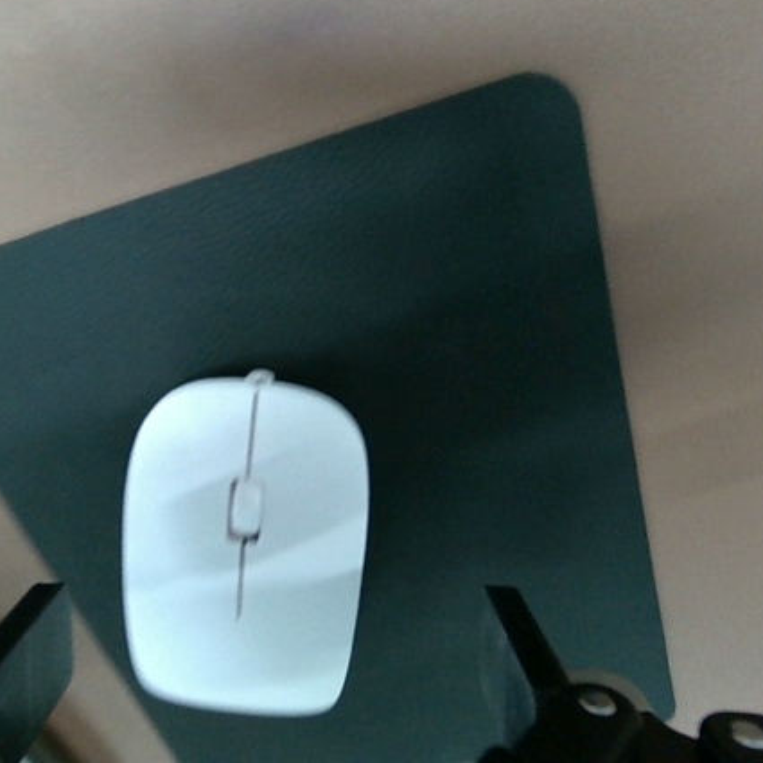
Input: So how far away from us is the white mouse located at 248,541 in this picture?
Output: That's 17 cm.
